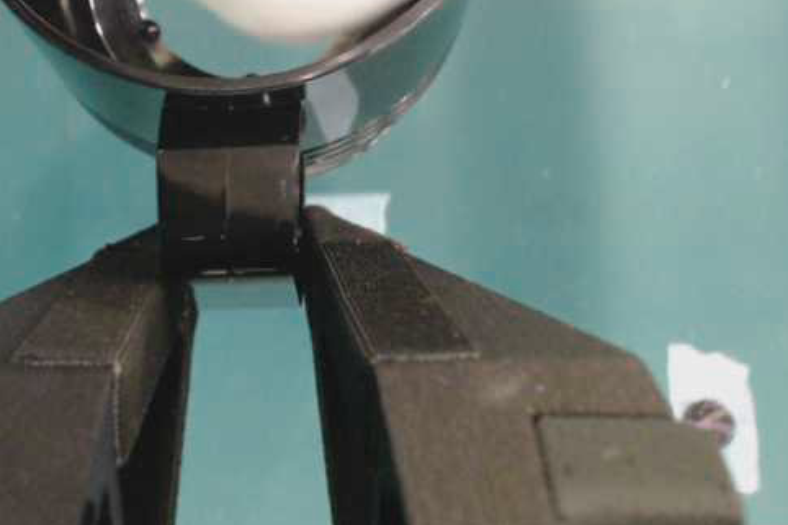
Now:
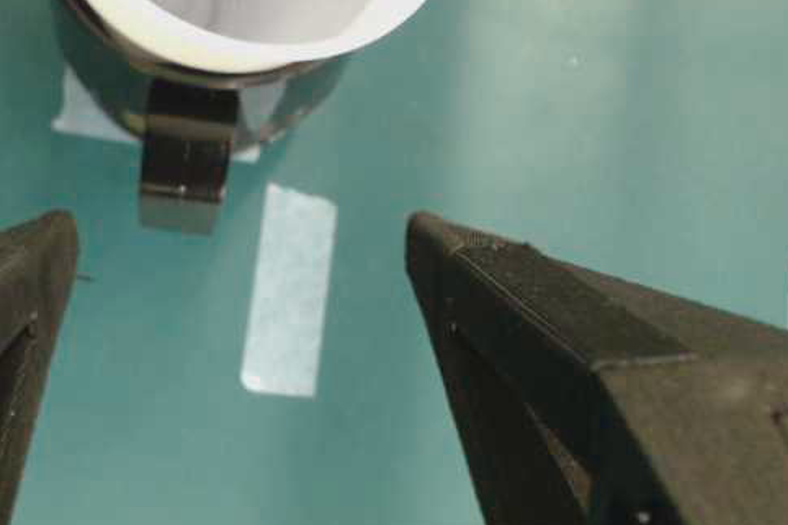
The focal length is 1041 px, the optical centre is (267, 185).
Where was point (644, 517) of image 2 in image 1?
on the gripper
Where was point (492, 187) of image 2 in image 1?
[644, 243]
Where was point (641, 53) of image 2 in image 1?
out of view
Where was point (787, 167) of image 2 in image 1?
out of view
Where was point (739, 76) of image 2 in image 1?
out of view
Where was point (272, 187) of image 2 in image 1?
hidden
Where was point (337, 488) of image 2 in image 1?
out of view
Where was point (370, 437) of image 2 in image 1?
out of view
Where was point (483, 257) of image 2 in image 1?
on the gripper
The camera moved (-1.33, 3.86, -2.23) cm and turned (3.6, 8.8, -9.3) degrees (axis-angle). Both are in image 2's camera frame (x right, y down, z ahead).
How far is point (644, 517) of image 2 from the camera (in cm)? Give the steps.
Same point in image 1: it moves with the camera, so can't triangulate
Estimated depth ≈ 7.7 cm
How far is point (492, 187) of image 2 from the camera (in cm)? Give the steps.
Same point in image 1: (644, 243)
Lens distortion: small
Without the rotation = (644, 243) rotated by (-3.6, -8.8, 9.3) degrees = (455, 351)
Disparity in y = 351 - 187 = 164 px
Pixels from centre = 351 - 185 = 166 px
Depth = (focal length × move down - pixels from centre × move ahead) / disparity = (1041 × 3.86 - 166 × (-2.23)) / 164 = (4018.26 - (-370.18)) / 164 = 4388.44 / 164 = 26.8 cm
